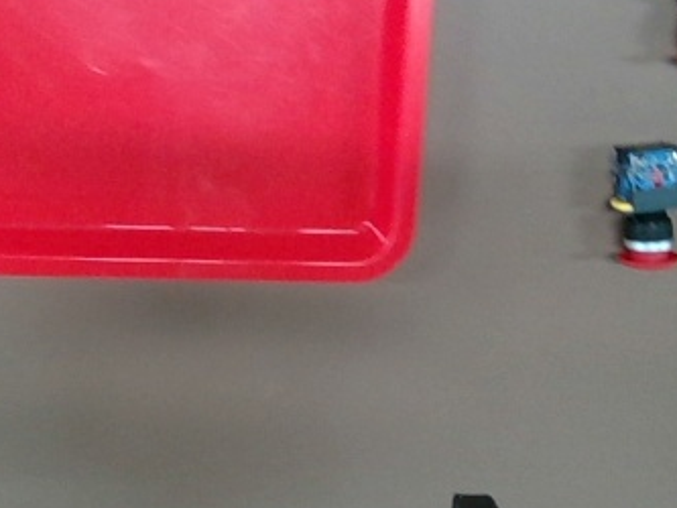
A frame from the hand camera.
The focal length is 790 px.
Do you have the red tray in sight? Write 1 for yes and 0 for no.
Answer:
1
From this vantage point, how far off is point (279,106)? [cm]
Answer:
48.7
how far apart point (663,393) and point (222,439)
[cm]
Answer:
31.3
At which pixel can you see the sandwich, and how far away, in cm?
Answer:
no sandwich visible
